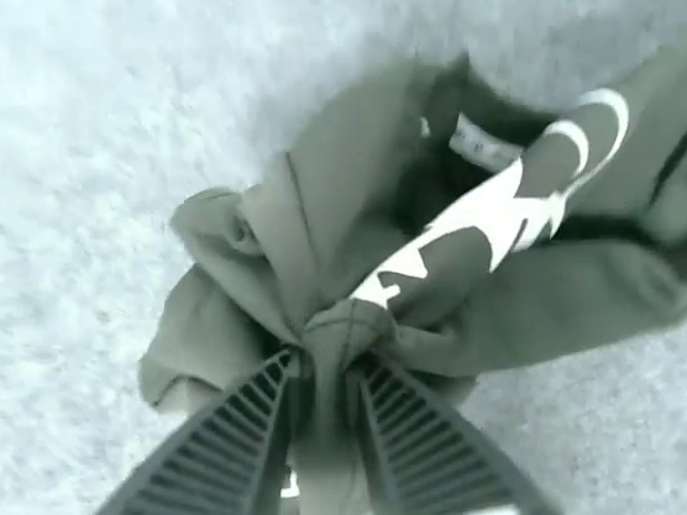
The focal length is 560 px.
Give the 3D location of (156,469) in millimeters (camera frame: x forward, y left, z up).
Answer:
(88, 29, -33)

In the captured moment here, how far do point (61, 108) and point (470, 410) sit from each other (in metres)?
0.246

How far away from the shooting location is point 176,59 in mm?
274

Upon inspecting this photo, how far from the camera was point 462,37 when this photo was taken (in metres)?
0.260

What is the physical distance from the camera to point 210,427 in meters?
0.100

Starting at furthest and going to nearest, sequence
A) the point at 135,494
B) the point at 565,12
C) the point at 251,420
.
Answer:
the point at 565,12 > the point at 251,420 > the point at 135,494

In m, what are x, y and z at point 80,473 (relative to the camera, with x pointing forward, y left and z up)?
(0.278, 0.129, -0.106)

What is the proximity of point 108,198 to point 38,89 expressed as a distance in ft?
0.208

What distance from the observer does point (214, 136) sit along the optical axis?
273 mm

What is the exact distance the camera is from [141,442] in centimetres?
27.5

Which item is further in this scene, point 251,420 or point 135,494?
point 251,420

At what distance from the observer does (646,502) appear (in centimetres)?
25.3

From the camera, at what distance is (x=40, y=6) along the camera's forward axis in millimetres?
280

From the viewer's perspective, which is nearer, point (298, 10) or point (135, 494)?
point (135, 494)

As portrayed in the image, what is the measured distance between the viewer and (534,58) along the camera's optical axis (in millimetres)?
258

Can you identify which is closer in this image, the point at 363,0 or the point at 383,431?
the point at 383,431

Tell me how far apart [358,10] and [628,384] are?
0.215m

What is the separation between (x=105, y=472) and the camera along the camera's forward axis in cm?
27.7

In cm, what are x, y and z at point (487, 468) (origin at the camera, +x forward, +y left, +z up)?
(8.7, -2.3, -3.3)

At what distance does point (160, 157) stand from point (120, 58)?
0.051 m

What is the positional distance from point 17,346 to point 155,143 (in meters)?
0.122

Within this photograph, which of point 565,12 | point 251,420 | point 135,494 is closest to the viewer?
point 135,494

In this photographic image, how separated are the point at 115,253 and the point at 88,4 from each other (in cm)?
12.2
